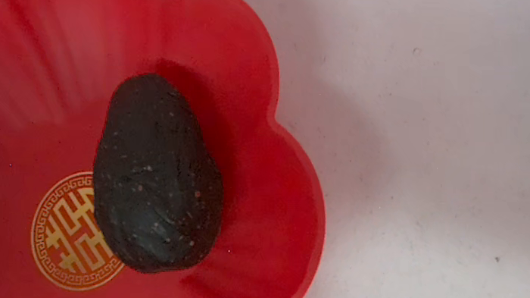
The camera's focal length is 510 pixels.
**Question:** Am I right that the blackish avocado is wider than 90 millimetres?
Options: Yes | No
**Answer:** No

**Question:** How long is the blackish avocado from one end to the other?
Options: 137 millimetres | 89 millimetres
**Answer:** 89 millimetres

